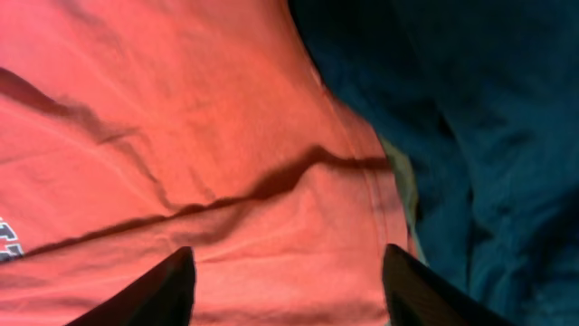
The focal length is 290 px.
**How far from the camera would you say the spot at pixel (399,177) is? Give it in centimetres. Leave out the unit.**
18.9

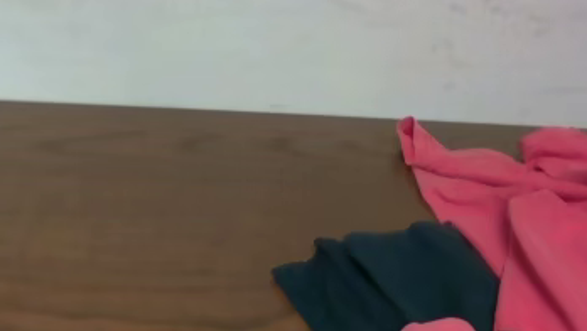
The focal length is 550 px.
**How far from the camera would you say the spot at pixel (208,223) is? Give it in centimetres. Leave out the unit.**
42.2

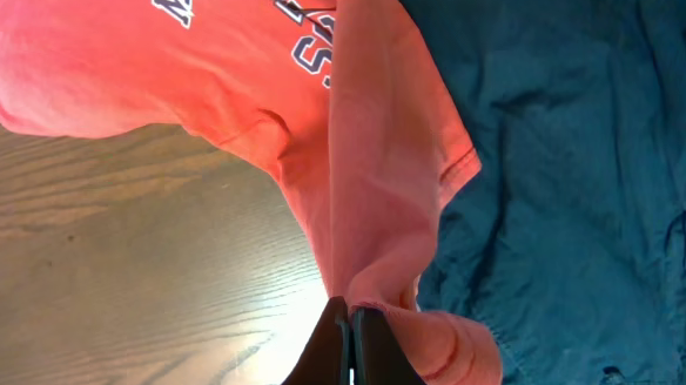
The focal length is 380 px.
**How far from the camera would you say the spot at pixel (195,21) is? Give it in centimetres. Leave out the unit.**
34.3

